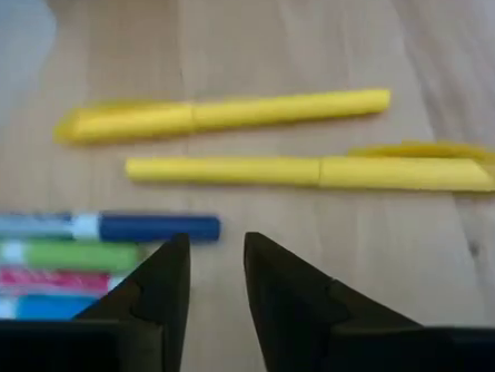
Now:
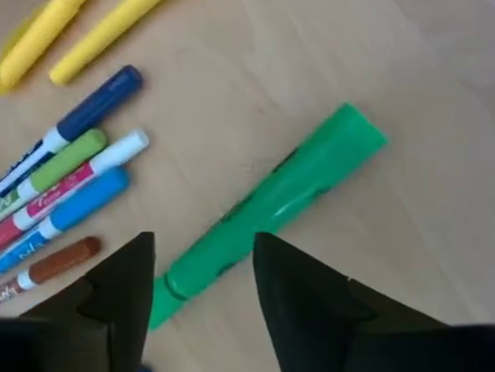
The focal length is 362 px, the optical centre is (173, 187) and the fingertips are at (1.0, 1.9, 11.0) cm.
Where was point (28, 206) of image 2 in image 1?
out of view
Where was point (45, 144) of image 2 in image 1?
[72, 224]
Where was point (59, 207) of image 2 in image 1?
[37, 297]
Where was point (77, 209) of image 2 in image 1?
[55, 313]
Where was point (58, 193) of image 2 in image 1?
[49, 282]
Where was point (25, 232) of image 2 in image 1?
out of view
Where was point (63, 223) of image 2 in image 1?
[28, 315]
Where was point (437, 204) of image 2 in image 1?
out of view
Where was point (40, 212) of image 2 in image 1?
[9, 285]
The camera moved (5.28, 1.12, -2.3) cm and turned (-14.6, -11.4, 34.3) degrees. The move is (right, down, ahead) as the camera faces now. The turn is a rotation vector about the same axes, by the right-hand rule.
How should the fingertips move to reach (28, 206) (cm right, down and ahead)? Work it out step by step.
Match in image 1: out of view, so can't triangulate
Depth by eye ≈ 18.4 cm
Right of the camera = (x - centre x) · depth / focal length = (28 - 173) · 18.4 / 362 = -7.4 cm
Down from the camera = (y - centre y) · depth / focal length = (206 - 187) · 18.4 / 362 = 1.0 cm
Offset = (right, down, depth) - fingertips = (-7.4, 1.0, 18.4) - (1.0, 1.9, 11.0) = (-8.4, -0.9, 7.4) cm
Would the fingertips close on that exact spot? no
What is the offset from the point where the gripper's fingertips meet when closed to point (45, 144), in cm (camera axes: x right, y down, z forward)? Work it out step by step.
Match in image 1: (72, 224)
Lens distortion: small
Corrected for the turn = (72, 224) rotated by (14.6, 11.4, -34.3) degrees = (154, 165)
Shift in x = 154 - 45 = 109 px
Pixels from centre = 154 - 173 = -19 px
Depth = (focal length · move right - pixels from centre · move ahead) / shift = (362 · 5.28 - (-19) · (-2.3)) / 109 = (1911.36 - 43.7) / 109 = 1867.66 / 109 = 17.1 cm
Right of the camera = (x - centre x) · depth / focal length = (45 - 173) · 17.1 / 362 = -6.0 cm
Down from the camera = (y - centre y) · depth / focal length = (144 - 187) · 17.1 / 362 = -2.0 cm
Offset = (right, down, depth) - fingertips = (-6.0, -2.0, 17.1) - (1.0, 1.9, 11.0) = (-7.0, -3.9, 6.1) cm
Would the fingertips close on that exact spot? no
